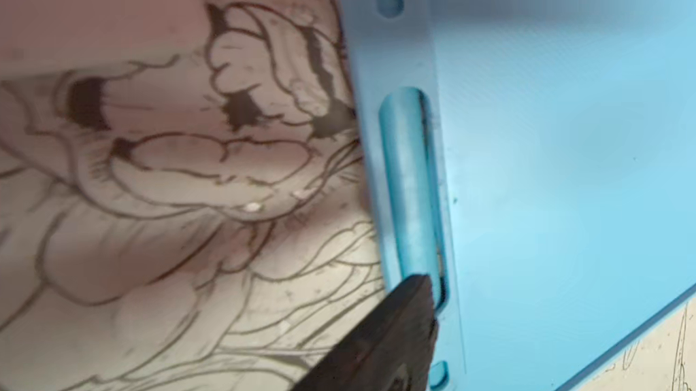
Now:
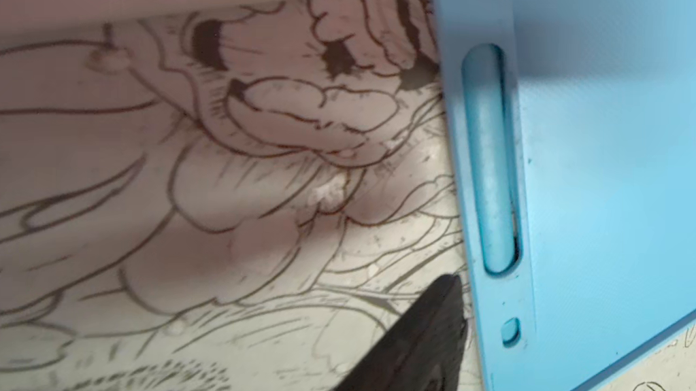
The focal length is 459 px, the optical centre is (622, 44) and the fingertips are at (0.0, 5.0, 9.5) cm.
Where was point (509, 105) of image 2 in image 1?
[432, 147]
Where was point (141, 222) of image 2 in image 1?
[2, 302]
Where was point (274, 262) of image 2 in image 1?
[168, 330]
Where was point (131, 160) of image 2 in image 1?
out of view
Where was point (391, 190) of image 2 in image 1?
[304, 242]
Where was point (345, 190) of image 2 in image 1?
[251, 245]
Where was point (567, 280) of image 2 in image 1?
[496, 316]
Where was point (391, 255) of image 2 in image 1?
[304, 309]
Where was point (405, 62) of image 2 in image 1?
[318, 109]
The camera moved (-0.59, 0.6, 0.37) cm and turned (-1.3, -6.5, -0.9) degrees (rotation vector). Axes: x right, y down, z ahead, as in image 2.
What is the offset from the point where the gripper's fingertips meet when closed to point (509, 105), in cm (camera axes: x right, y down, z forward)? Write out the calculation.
Same point in image 1: (432, 147)
Lens distortion: small, but non-square pixels can throw off triangulation
Depth by eye: about 11.2 cm
Right of the camera = (x - centre x) * depth / focal length = (509 - 622) * 11.2 / 459 = -2.8 cm
Down from the camera = (y - centre y) * depth / focal length = (105 - 44) * 11.2 / 459 = 1.5 cm
From the fingertips = (right, down, depth) - fingertips = (-2.8, 1.5, 11.2) - (0.0, 5.0, 9.5) = (-2.8, -3.5, 1.7) cm
Would closing now pinch that exact spot? no
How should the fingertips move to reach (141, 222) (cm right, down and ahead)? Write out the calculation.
Same point in image 1: (2, 302)
Lens distortion: small
Without the rotation = (2, 302) rotated by (1.3, 6.5, 0.9) degrees = (132, 249)
Disparity in y = 249 - 222 = 27 px
Pixels from centre = 249 - 44 = 205 px
Depth = (focal length * move down - pixels from centre * move ahead) / disparity = (459 * 0.6 - 205 * 0.37) / 27 = (275.4 - 75.85) / 27 = 199.55 / 27 = 7.4 cm
Right of the camera: about -7.7 cm
Down from the camera: about 2.7 cm
From the fingertips = (right, down, depth) - fingertips = (-7.7, 2.7, 7.4) - (0.0, 5.0, 9.5) = (-7.7, -2.3, -2.1) cm
Would closing now pinch that exact spot? no
